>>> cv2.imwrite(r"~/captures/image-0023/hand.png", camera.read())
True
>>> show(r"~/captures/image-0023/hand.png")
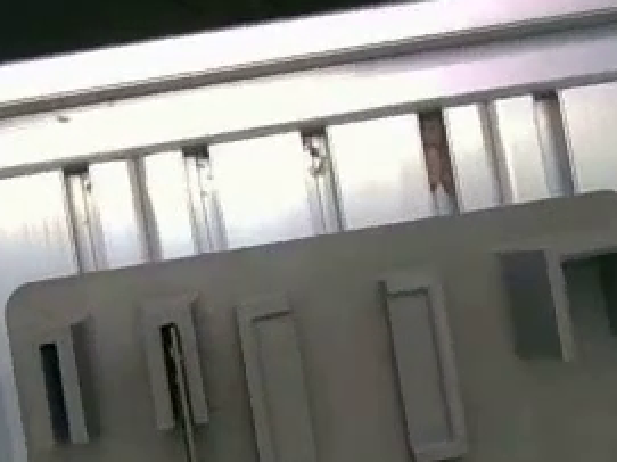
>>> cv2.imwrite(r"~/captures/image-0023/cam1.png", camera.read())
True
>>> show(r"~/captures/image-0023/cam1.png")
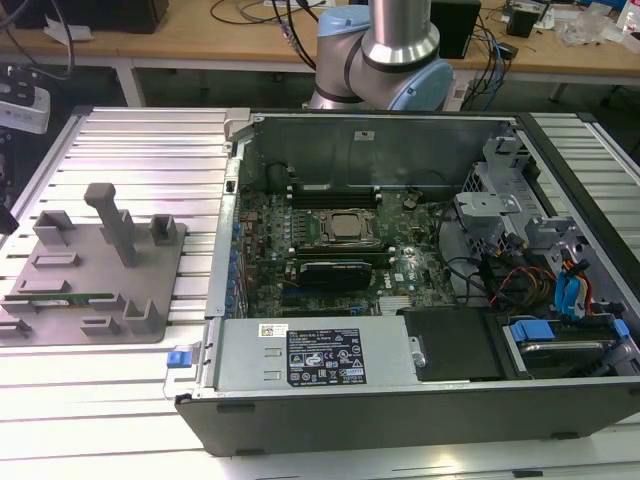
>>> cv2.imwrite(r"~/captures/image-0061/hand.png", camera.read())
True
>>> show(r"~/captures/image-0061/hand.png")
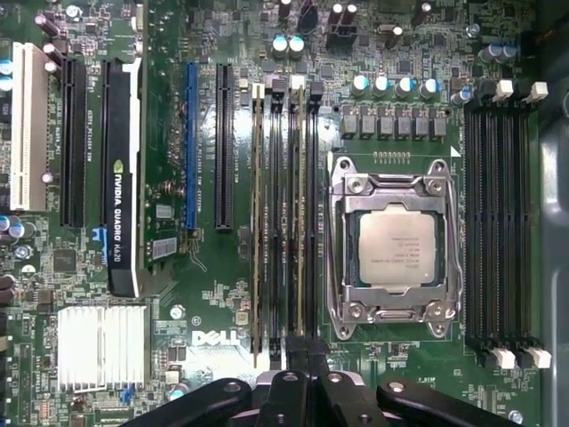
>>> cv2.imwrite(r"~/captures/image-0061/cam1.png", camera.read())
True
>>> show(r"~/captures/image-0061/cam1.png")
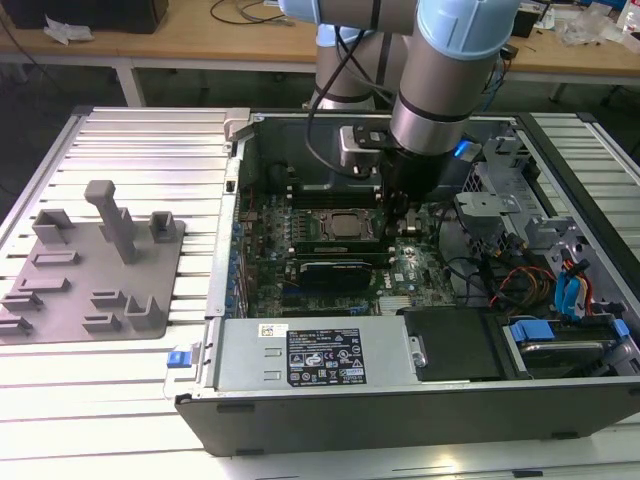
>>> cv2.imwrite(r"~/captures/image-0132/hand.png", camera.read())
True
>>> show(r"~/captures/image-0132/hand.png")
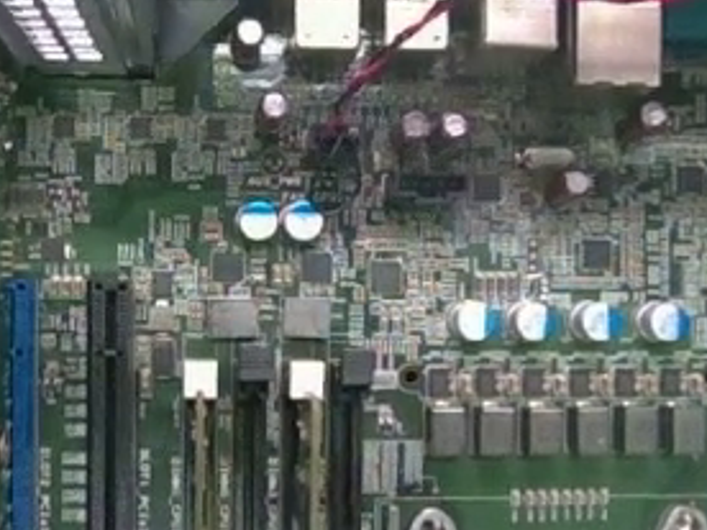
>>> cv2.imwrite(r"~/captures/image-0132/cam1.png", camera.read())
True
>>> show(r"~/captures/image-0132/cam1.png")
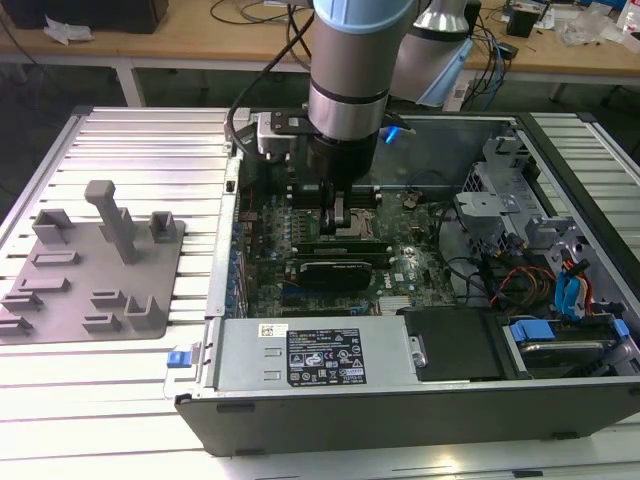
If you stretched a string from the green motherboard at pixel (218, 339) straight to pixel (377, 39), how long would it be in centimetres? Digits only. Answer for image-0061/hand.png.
19
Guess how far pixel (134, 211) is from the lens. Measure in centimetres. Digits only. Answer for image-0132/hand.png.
21
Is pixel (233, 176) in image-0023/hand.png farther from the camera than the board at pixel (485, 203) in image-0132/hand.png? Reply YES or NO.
YES
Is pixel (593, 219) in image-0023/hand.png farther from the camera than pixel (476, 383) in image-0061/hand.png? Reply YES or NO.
YES
